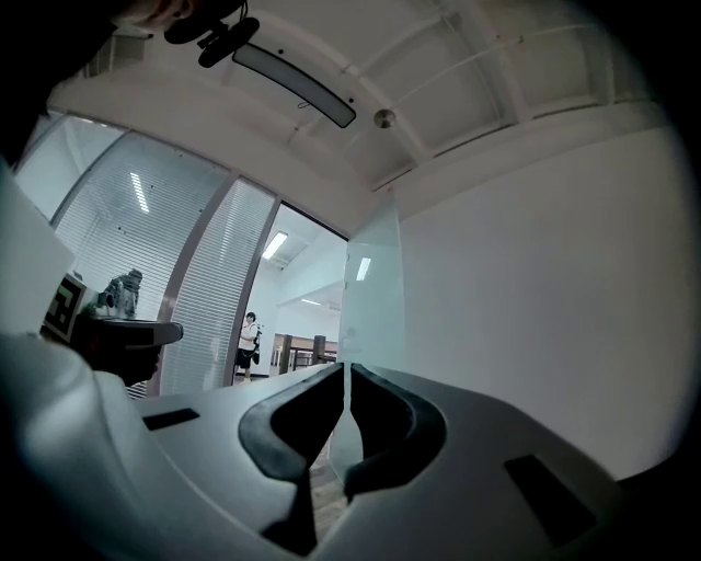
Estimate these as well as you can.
Query: Is the gap between the camera and the spot at column 233, row 341 smaller than 1 ft? Reply YES or NO.
Result: NO.
Query: Say which is nearer to the lens: the spot at column 446, row 263 or the spot at column 335, row 161.
Result: The spot at column 446, row 263.
Query: How far does the camera sit from the spot at column 221, row 368?
Result: 2.7 ft.
Query: Work out how far the spot at column 375, row 232 is from the camera's viewpoint.
Result: 4.4 ft.
Query: From this vantage point, how far off is the spot at column 353, row 279?
Result: 5.1 ft.
